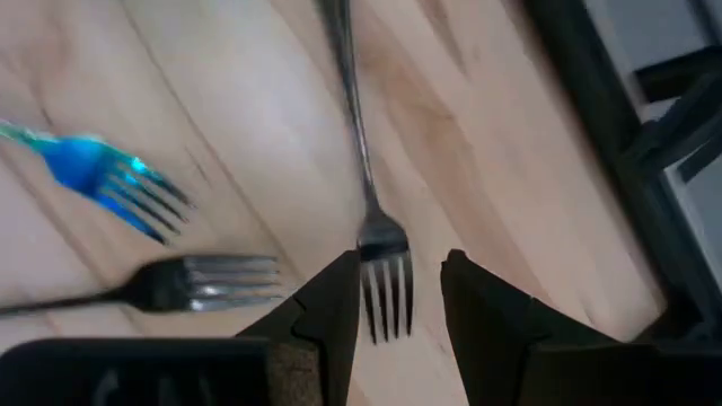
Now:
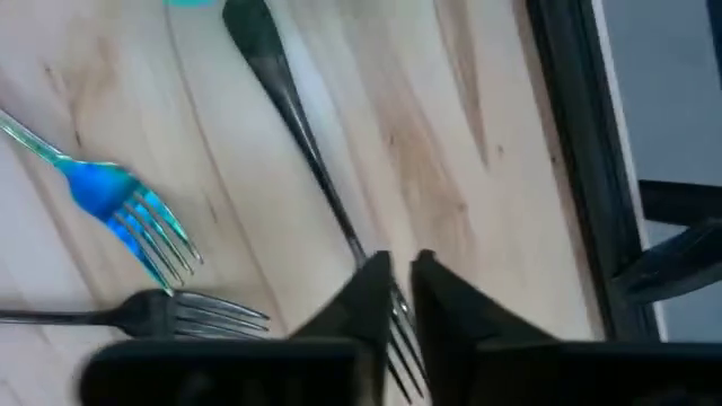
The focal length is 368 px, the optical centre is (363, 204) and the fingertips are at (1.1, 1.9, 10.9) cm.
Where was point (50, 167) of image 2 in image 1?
[25, 150]
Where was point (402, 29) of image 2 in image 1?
out of view
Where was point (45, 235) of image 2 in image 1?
[35, 222]
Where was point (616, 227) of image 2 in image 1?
[612, 109]
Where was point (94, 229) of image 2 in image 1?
[83, 207]
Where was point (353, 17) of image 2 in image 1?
out of view
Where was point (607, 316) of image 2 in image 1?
[628, 208]
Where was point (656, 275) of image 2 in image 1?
[661, 143]
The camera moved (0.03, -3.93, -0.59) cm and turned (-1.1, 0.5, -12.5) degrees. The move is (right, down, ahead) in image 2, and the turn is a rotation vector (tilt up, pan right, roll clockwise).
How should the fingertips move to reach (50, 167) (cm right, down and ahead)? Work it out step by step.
Same point in image 1: (25, 150)
Lens distortion: small
Without the rotation = (25, 150) rotated by (1.1, -0.5, 12.5) degrees = (38, 69)
Parallax in y = 69 - 167 = -98 px
Pixels from centre = 69 - 204 = -135 px
Depth = (focal length · move down - pixels from centre · move ahead) / parallax = (368 · (-3.93) - (-135) · (-0.59)) / (-98) = (-1446.24 - 79.65) / (-98) = -1525.89 / (-98) = 15.6 cm
Right of the camera ≈ -13.5 cm
Down from the camera ≈ -1.6 cm
From the fingertips = (right, down, depth) - fingertips = (-13.5, -1.6, 15.6) - (1.1, 1.9, 10.9) = (-14.6, -3.5, 4.7) cm
Would closing now pinch that exact spot? no
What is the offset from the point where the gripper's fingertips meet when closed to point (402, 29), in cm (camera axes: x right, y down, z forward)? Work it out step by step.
Same point in image 1: out of view, so can't triangulate
Depth by eye ≈ 17.9 cm
Right of the camera = (x - centre x) · depth / focal length = (402 - 363) · 17.9 / 368 = 1.9 cm
Down from the camera = (y - centre y) · depth / focal length = (29 - 204) · 17.9 / 368 = -8.5 cm
From the fingertips = (right, down, depth) - fingertips = (1.9, -8.5, 17.9) - (1.1, 1.9, 10.9) = (0.8, -10.4, 7.0) cm
Would closing now pinch that exact spot? no
